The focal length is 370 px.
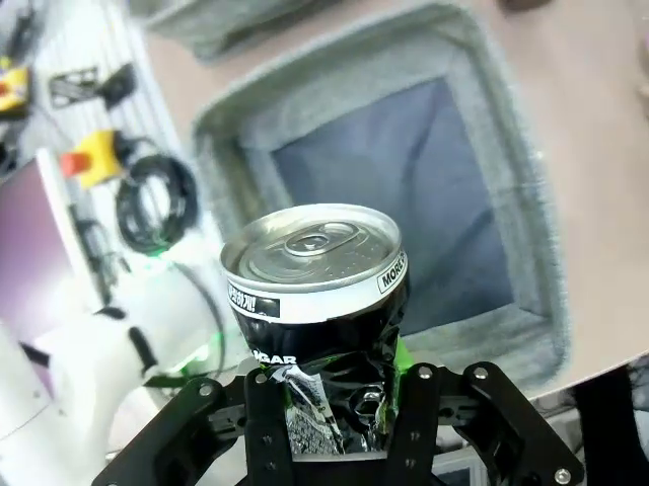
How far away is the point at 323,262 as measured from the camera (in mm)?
113

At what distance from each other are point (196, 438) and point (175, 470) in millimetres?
13

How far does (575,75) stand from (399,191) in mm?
191

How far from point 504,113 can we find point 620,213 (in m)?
0.157

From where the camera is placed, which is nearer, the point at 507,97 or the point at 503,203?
the point at 507,97

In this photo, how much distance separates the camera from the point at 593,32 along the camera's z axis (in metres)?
0.216

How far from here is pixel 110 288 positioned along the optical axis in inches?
22.82

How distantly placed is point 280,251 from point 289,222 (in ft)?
0.069

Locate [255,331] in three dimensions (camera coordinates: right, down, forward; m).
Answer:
(-0.021, 0.024, 0.107)

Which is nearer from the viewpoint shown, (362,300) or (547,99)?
(362,300)

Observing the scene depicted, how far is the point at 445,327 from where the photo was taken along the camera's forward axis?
0.319m

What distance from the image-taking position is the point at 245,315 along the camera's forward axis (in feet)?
0.349

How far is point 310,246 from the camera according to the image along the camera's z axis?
0.123 m

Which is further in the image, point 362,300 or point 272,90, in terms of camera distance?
point 272,90

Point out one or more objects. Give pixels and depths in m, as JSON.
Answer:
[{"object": "crushed black metal can", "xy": [319, 303], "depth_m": 0.099}]

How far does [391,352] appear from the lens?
112 millimetres

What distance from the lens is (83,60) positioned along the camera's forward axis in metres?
0.512

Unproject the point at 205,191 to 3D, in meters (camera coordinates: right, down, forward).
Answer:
(-0.088, -0.043, 0.259)
